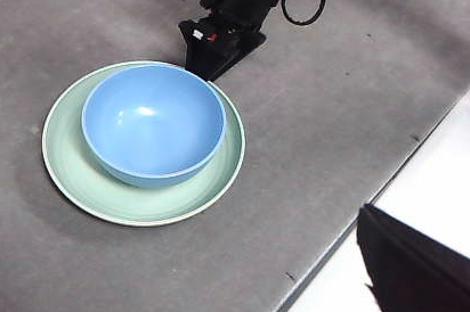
Q1. how far ahead along the gripper direction is the bowl near (151, 122)
Tell me briefly.
A1. That'd be 15.7 inches.

Q2. Horizontal alignment with the bowl near (151, 122) requires moving which way, left or right? Tell me briefly.
A2. My answer: left.

